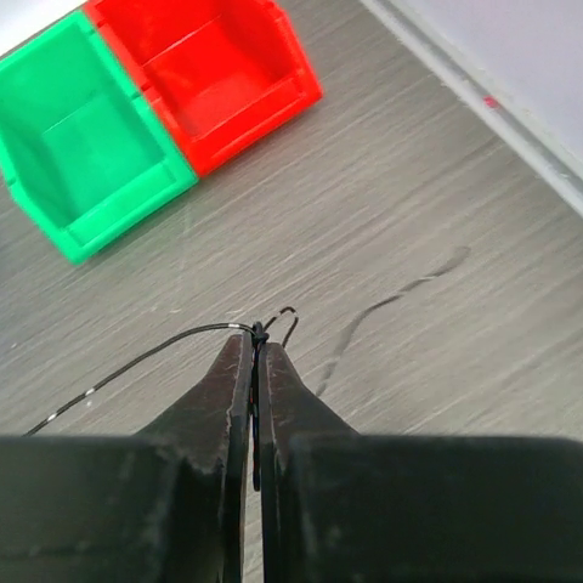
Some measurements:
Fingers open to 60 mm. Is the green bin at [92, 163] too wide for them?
yes
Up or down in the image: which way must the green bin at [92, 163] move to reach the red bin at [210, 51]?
up
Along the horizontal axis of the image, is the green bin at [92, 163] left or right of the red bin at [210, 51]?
left
